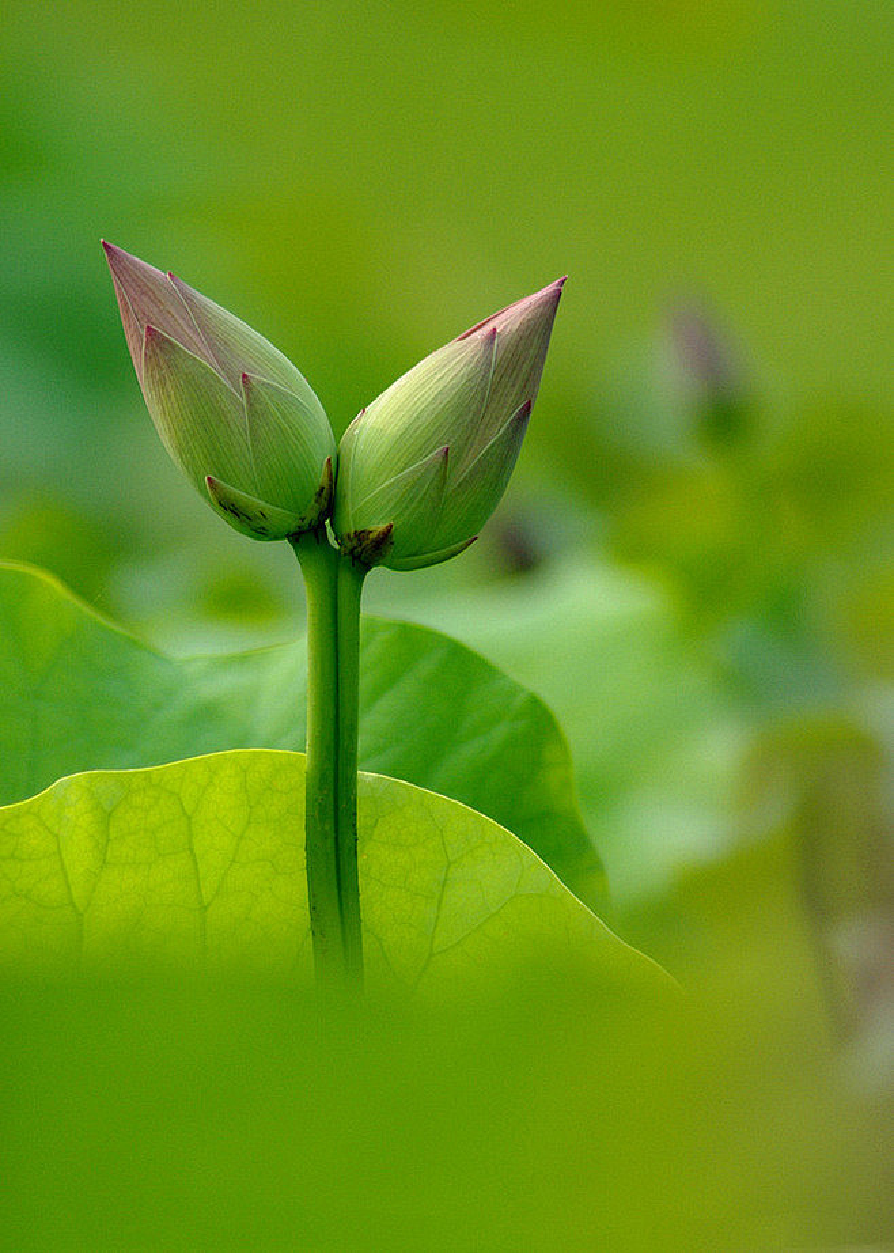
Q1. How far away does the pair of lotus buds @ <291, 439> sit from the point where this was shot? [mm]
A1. Maybe 567 mm.

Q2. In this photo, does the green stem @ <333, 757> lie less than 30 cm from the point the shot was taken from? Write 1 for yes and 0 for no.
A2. 0

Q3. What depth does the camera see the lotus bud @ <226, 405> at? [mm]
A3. The lotus bud @ <226, 405> sits about 564 mm away.

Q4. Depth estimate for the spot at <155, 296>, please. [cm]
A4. 56.6 cm from the camera.

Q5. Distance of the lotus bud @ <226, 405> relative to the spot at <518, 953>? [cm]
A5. It comes to 21.8 cm.

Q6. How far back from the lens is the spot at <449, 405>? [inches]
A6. I'd say 22.1 in.

